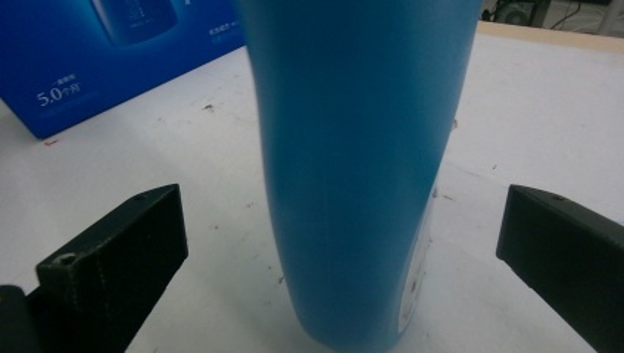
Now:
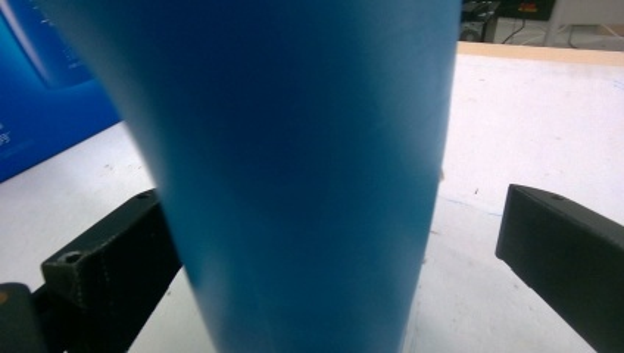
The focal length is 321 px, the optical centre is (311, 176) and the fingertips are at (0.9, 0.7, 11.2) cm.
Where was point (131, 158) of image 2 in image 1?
[181, 113]
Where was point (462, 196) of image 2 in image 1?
[481, 170]
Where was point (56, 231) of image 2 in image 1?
[120, 171]
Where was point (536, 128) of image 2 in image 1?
[563, 115]
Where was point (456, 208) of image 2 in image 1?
[474, 180]
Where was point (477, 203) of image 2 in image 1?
[494, 178]
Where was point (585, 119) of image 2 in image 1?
[614, 110]
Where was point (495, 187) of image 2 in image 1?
[512, 166]
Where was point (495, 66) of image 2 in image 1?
[533, 52]
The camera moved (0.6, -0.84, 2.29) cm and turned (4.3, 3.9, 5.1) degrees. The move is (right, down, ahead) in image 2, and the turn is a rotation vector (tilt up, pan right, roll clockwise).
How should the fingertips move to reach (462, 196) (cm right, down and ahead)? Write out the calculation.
Same point in image 1: (481, 170)
Lens distortion: small
Without the rotation = (481, 170) rotated by (-4.3, -3.9, -5.1) degrees = (454, 180)
Parallax in y = 180 − 196 = -16 px
Pixels from centre = 180 − 176 = 4 px
Depth = (focal length × move down − pixels from centre × move ahead) / parallax = (321 × (-0.84) − 4 × 2.29) / (-16) = (-269.64 − 9.16) / (-16) = -278.8 / (-16) = 17.4 cm
Right of the camera = (x − centre x) × depth / focal length = (462 − 311) × 17.4 / 321 = 8.2 cm
Down from the camera = (y − centre y) × depth / focal length = (196 − 176) × 17.4 / 321 = 1.1 cm
From the fingertips = (right, down, depth) − fingertips = (8.2, 1.1, 17.4) − (0.9, 0.7, 11.2) = (7.3, 0.4, 6.2) cm
Between the fingers? no
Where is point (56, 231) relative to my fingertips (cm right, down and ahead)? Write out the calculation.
Same point in image 1: (120, 171)
Lens distortion: small
Without the rotation = (120, 171) rotated by (-4.3, -3.9, -5.1) degrees = (90, 214)
Parallax in x = 90 − 56 = 34 px
Pixels from centre = 90 − 311 = -221 px
Depth = (focal length × move right − pixels from centre × move ahead) / parallax = (321 × 0.6 − (-221) × 2.29) / 34 = (192.6 − (-506.09)) / 34 = 698.69 / 34 = 20.5 cm
Right of the camera ≈ -16.4 cm
Down from the camera ≈ 3.6 cm
From the fingertips = (right, down, depth) − fingertips = (-16.4, 3.6, 20.5) − (0.9, 0.7, 11.2) = (-17.3, 2.9, 9.3) cm
Between the fingers? no
